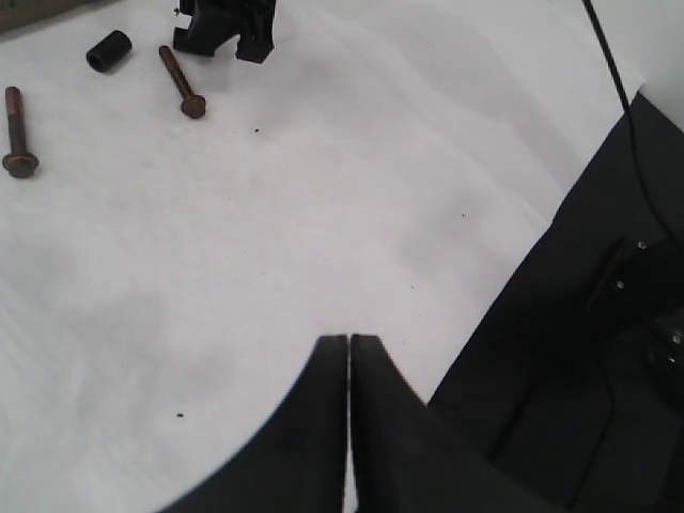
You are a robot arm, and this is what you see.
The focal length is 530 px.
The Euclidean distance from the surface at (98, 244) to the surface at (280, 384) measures 155 mm.
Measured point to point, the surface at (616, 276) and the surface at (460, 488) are 534 mm apart.
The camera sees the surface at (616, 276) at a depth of 530 mm.
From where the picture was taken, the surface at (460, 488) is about 63 mm away.
